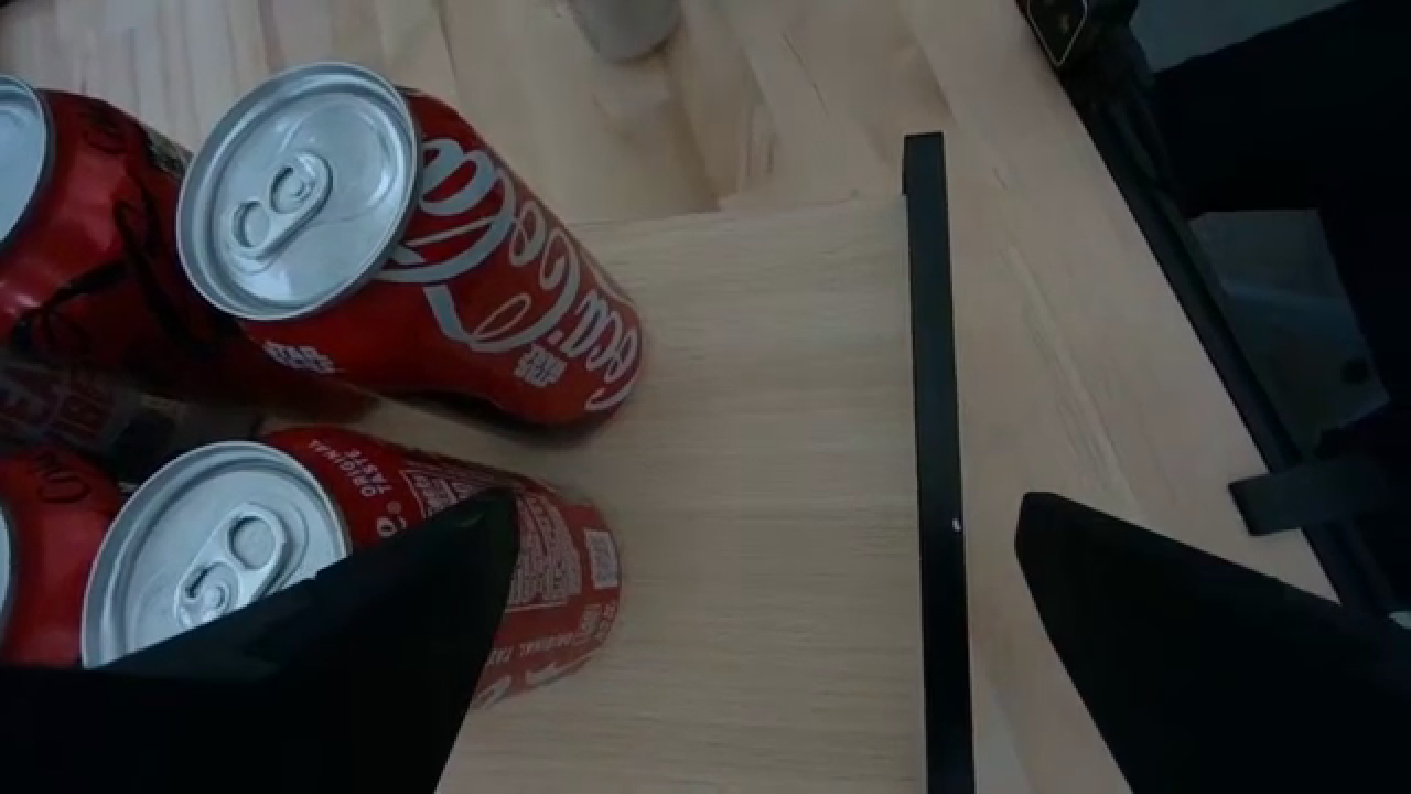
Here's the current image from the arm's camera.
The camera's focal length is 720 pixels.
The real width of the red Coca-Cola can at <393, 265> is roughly 5.5 cm.
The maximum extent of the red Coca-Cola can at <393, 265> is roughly 11.0 cm.
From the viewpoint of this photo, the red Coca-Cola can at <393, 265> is 12.8 cm away.
